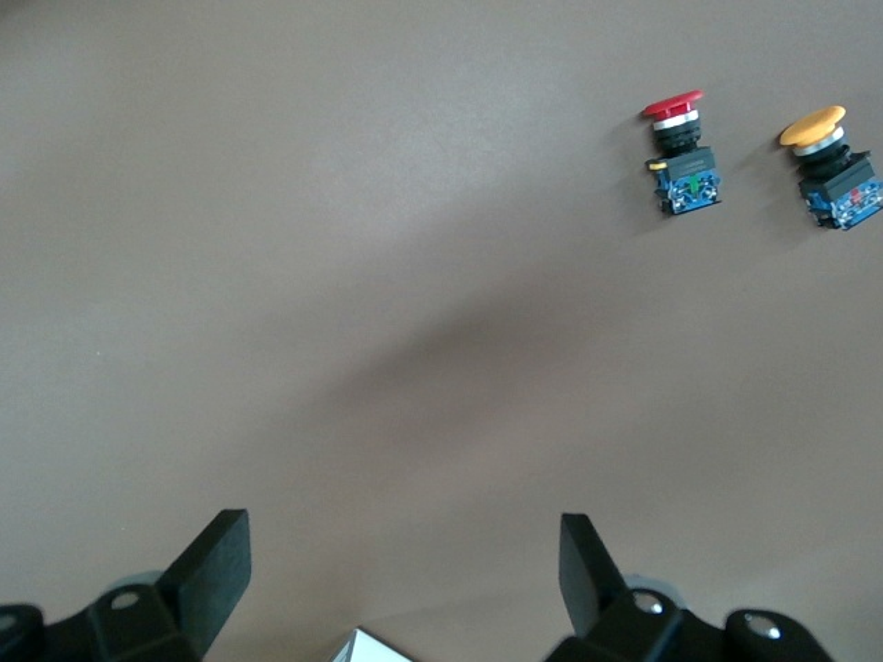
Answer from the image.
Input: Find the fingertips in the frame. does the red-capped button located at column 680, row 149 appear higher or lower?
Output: higher
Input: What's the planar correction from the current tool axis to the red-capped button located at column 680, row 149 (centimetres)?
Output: 17.8 to the right and 16.3 up
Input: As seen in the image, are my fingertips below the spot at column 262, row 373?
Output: yes
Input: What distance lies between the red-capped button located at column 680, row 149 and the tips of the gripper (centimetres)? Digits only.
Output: 33.1
